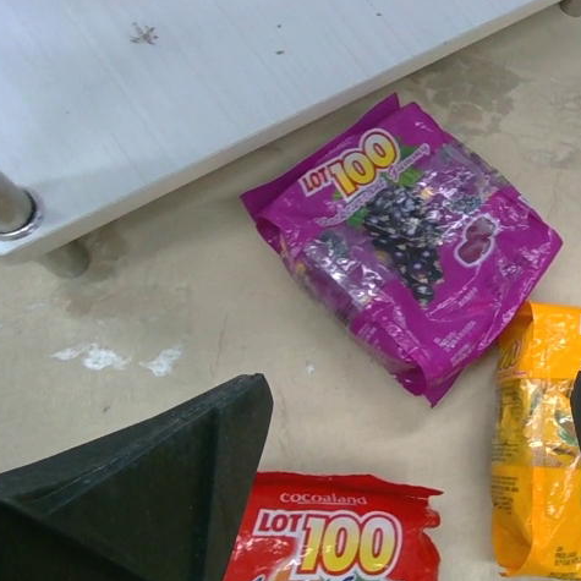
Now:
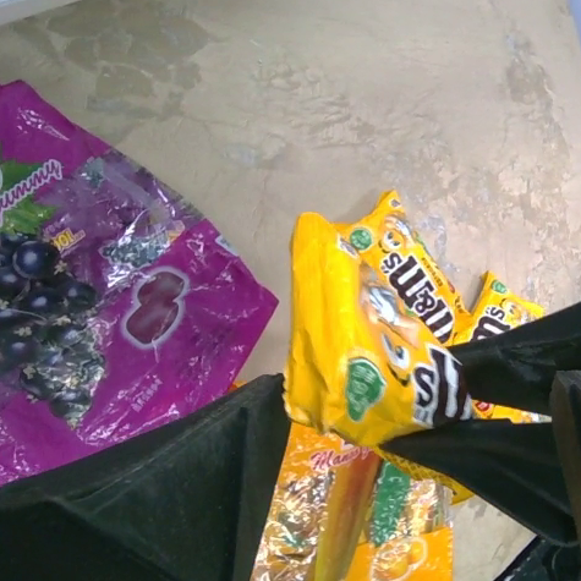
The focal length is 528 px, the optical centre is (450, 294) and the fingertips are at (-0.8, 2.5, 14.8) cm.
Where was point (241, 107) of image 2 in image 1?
[541, 124]
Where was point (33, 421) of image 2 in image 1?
[403, 296]
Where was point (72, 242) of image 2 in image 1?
[431, 195]
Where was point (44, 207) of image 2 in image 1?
[419, 171]
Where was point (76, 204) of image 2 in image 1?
[435, 172]
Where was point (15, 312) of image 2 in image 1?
[398, 236]
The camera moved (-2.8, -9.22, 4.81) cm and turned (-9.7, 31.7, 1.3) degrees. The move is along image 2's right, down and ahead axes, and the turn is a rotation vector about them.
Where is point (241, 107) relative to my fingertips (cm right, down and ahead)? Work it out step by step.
Match in image 1: (541, 124)
Lens distortion: small
Without the rotation = (541, 124) rotated by (9.7, -31.7, -1.3) degrees = (226, 2)
Disparity in y = 2 - 107 = -105 px
Pixels from centre = 2 - 294 = -292 px
Depth = (focal length * move down - pixels from centre * move ahead) / disparity = (528 * (-9.22) - (-292) * 4.81) / (-105) = (-4868.16 - (-1404.52)) / (-105) = -3463.64 / (-105) = 33.0 cm
Right of the camera: about -13.2 cm
Down from the camera: about -11.9 cm
Offset = (right, down, depth) - fingertips = (-13.2, -11.9, 33.0) - (-0.8, 2.5, 14.8) = (-12.4, -14.4, 18.2) cm
Between the fingers? no
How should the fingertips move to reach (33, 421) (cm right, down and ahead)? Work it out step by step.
Match in image 1: (403, 296)
Lens distortion: small
Without the rotation = (403, 296) rotated by (9.7, -31.7, -1.3) degrees = (49, 198)
Disparity in y = 198 - 421 = -223 px
Pixels from centre = 198 - 294 = -96 px
Depth = (focal length * move down - pixels from centre * move ahead) / disparity = (528 * (-9.22) - (-96) * 4.81) / (-223) = (-4868.16 - (-461.76)) / (-223) = -4406.4 / (-223) = 19.8 cm
Right of the camera: about -15.9 cm
Down from the camera: about 4.8 cm
Offset = (right, down, depth) - fingertips = (-15.9, 4.8, 19.8) - (-0.8, 2.5, 14.8) = (-15.1, 2.3, 5.0) cm
Between the fingers? no
